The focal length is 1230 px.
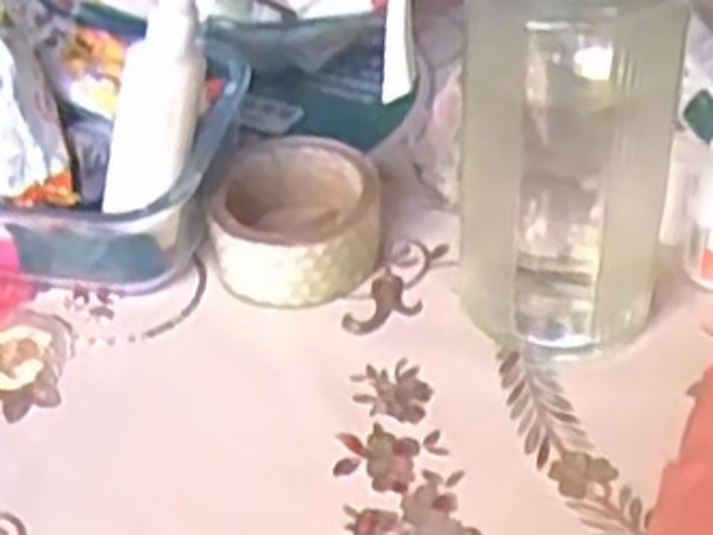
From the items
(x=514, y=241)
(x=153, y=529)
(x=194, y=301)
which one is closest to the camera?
(x=153, y=529)

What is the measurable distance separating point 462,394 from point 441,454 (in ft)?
0.12

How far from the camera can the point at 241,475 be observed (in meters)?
0.52

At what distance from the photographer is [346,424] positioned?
1.750 feet

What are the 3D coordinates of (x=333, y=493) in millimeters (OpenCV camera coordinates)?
(-9, 92, 505)

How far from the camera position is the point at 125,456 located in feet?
1.73

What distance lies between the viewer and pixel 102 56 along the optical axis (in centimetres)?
62.6

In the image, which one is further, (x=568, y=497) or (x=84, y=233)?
(x=84, y=233)

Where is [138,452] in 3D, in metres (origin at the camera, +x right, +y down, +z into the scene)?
(-0.094, 0.080, 0.529)

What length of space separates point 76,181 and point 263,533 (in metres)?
0.21

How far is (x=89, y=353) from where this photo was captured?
578 millimetres

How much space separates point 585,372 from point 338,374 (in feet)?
0.35

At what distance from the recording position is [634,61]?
0.49 meters

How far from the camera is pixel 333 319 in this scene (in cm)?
58.6

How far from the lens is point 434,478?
0.51m

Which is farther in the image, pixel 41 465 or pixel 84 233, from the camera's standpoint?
pixel 84 233

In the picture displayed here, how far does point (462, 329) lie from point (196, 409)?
0.13 meters

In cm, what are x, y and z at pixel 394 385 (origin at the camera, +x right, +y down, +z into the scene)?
(1.6, 5.3, 55.3)

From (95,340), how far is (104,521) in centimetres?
11.2

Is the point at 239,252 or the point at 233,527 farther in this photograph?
the point at 239,252

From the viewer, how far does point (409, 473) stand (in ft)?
1.69

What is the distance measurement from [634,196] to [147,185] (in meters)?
0.22

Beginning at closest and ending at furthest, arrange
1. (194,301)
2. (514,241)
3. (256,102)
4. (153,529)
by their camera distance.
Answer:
1. (153,529)
2. (514,241)
3. (194,301)
4. (256,102)
